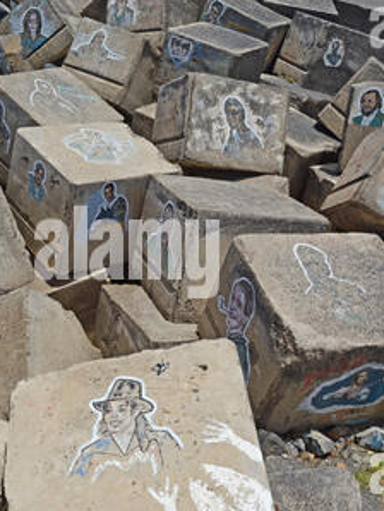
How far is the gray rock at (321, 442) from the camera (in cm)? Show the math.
Edges: (305, 434), (331, 454)
Actual size ≈ 15.7 cm
Apparent size = √((331 − 305)² + (454 − 434)²) = 33 px
Focal length ≈ 670 px
Depth = focal length × actual size / apparent size = 670 × 15.7 / 33 = 318.8 cm
